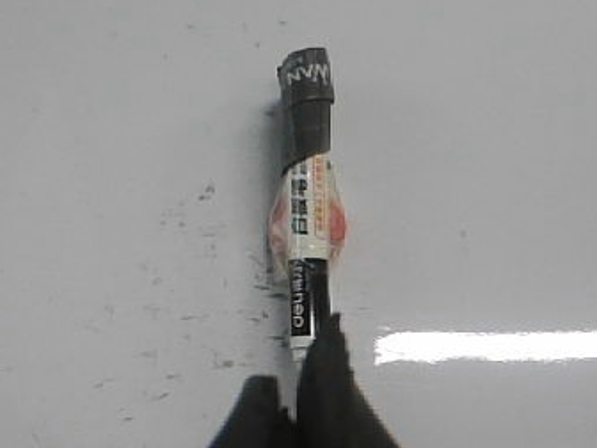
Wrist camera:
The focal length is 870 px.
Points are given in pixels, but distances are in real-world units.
Report the point-to-point distance between the point at (173,132) and the point at (317,118). Roughly is fine.
Straight line: 0.06 m.
How far are the point at (333,304) and the point at (496,214) from each other? Roughly is fine.
About 0.07 m.
Tell me how far into the scene the point at (45,267) sits, measured from the camera. Roughly is fine.
Its depth is about 0.34 m.
So how far away from us is the point at (333,304) in this picture? Roughly is fine.
0.34 m, roughly.
Please report the distance between the lens and the point at (496,214). Roughly is fine.
I'd say 0.34 m.
I want to know how far the point at (173,132) is from the camera. Roughly is fine.
Roughly 0.35 m.
What's the distance from my viewpoint to the point at (352,322)? Roughly is fine.
It's about 0.33 m away.
